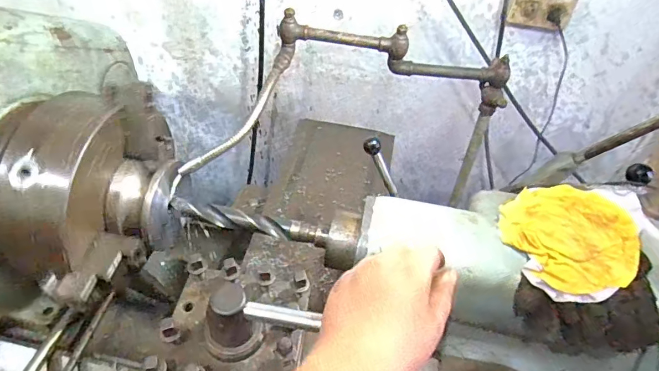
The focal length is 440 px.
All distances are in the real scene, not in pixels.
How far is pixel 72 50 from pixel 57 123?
19.3 centimetres

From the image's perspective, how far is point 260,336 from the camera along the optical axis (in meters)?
0.45

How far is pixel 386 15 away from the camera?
38.88 inches

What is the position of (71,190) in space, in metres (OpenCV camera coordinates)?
(-0.294, 0.005, 0.495)

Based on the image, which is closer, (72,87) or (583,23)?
(72,87)

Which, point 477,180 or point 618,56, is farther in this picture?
point 477,180

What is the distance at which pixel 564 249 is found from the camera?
0.50m

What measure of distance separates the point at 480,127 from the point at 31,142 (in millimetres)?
639

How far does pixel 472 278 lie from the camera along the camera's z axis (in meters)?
0.51

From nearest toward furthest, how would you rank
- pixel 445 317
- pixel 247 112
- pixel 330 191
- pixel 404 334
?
pixel 404 334, pixel 445 317, pixel 330 191, pixel 247 112

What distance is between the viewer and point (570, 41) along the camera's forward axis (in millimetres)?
960

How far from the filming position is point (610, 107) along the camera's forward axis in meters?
1.06

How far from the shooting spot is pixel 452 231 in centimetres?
54.8

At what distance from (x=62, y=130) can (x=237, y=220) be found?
0.764ft

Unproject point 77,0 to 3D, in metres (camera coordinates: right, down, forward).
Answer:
(-0.633, -0.464, 1.095)

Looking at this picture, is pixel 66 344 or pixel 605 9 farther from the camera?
pixel 605 9

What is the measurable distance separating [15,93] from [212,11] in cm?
61.0

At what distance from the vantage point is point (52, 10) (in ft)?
3.73

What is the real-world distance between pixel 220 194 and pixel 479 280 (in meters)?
1.16

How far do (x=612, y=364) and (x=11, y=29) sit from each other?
904 mm

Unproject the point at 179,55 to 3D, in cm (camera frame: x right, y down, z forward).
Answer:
(-40.4, -35.0, 117.7)

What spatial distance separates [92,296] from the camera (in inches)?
20.99

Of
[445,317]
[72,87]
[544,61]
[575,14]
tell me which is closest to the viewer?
[445,317]
